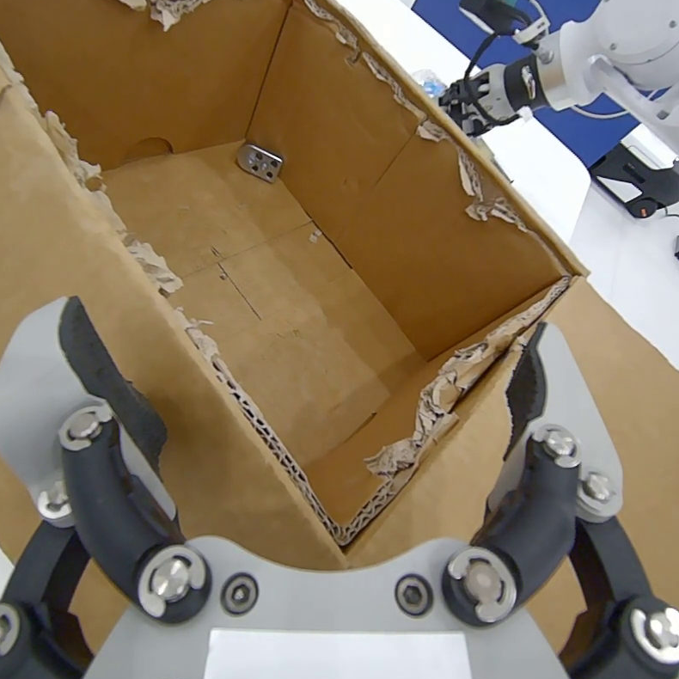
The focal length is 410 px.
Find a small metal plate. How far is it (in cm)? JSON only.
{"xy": [260, 163], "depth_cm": 40.6}
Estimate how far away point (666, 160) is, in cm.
205.0
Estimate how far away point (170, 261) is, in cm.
32.8
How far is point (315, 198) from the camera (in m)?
0.40
